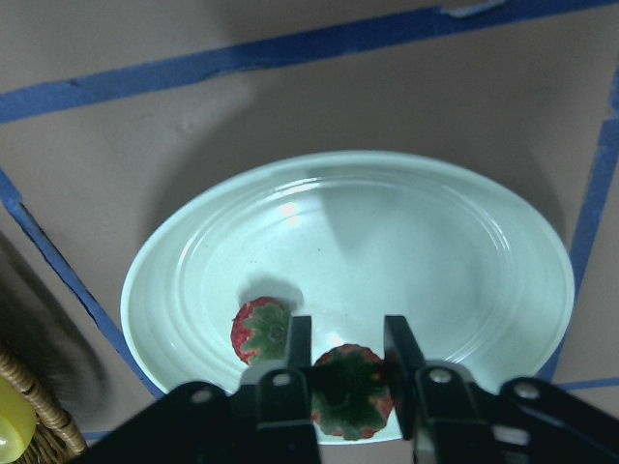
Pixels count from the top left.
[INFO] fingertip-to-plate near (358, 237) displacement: 0.005 meters to the right / 0.029 meters up / 0.038 meters forward
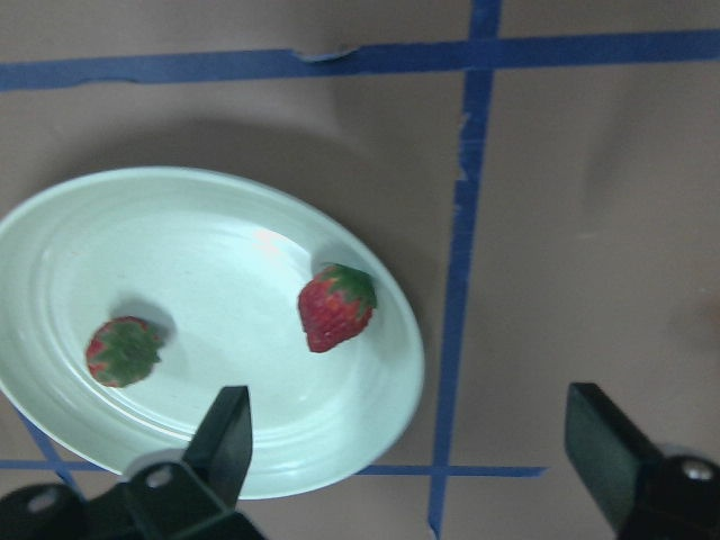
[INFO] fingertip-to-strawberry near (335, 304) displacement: 0.026 meters to the left / 0.014 meters up / 0.053 meters forward
